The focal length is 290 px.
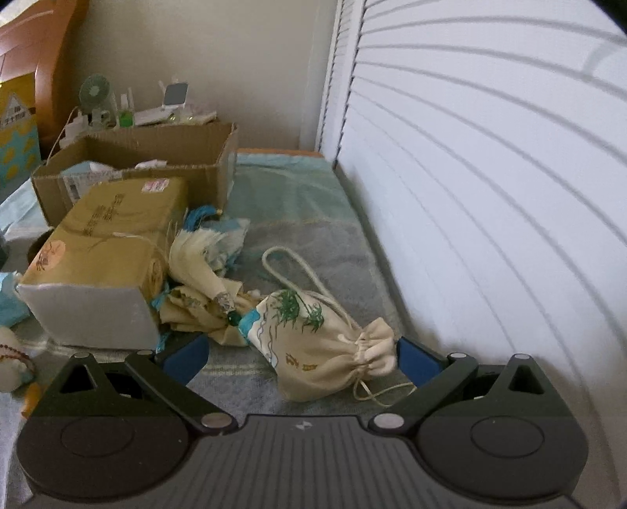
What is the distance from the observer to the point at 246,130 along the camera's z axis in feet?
2.931

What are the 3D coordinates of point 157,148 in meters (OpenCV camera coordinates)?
(-0.189, -0.157, 0.322)

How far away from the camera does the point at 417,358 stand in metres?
0.105

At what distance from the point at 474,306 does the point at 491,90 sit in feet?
0.416

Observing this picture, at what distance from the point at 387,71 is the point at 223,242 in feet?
0.824

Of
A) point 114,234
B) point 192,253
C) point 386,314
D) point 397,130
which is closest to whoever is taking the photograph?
point 114,234

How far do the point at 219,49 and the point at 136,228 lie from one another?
86.9 centimetres

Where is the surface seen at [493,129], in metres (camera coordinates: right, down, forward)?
(0.105, -0.078, 0.123)

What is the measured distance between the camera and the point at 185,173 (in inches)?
8.75

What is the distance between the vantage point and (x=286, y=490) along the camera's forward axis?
38 mm

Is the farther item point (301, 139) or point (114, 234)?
point (301, 139)

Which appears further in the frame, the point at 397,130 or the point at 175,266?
the point at 397,130

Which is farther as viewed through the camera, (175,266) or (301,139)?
(301,139)

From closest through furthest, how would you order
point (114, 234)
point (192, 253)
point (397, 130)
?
point (114, 234)
point (192, 253)
point (397, 130)

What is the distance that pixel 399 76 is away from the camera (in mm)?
230

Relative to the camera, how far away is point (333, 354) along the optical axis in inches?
5.77

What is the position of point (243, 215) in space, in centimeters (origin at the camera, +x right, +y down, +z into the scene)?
(-6.0, -5.3, 28.0)

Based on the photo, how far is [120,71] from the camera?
66.5 cm

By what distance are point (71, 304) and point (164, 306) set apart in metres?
0.058

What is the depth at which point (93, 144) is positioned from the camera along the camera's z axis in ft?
0.980

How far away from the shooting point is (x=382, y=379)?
0.166 metres

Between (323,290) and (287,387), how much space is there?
8.9cm

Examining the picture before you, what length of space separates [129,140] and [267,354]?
346 mm
